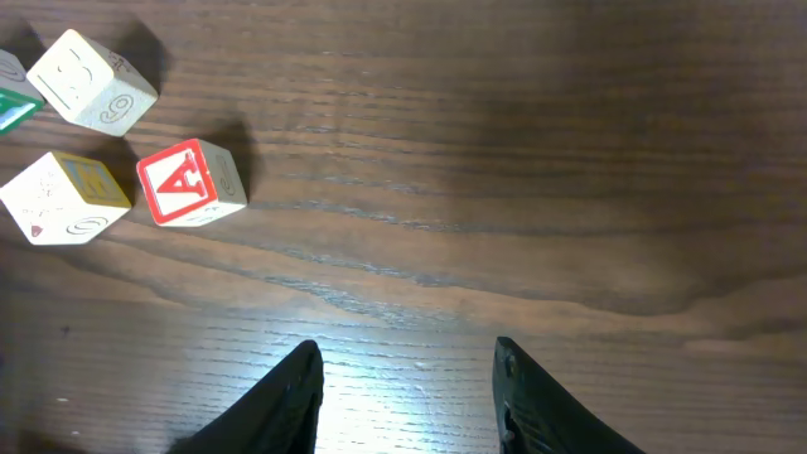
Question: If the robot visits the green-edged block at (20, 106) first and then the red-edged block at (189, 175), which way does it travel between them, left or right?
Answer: right

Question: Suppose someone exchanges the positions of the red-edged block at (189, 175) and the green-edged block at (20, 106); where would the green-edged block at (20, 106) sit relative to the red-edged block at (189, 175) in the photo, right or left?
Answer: right

